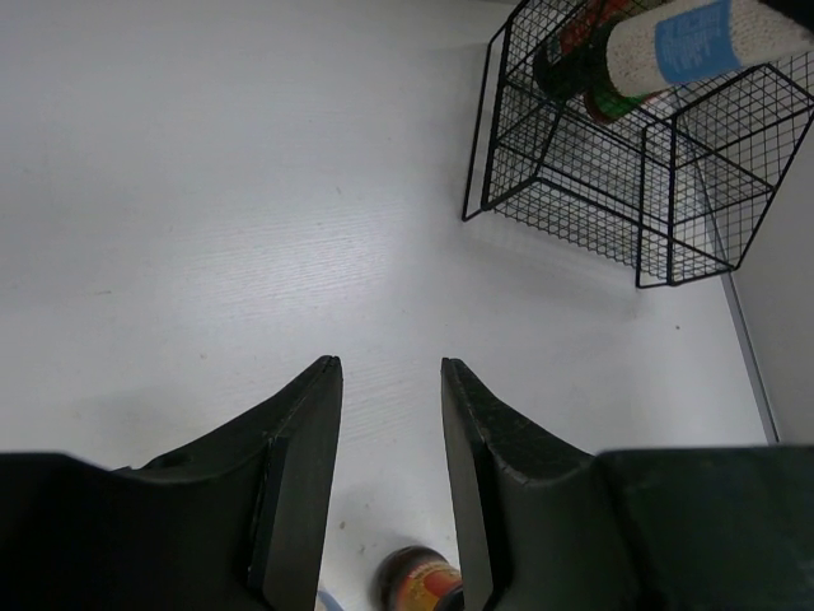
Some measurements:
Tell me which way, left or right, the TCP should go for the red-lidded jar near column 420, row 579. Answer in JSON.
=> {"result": "right"}
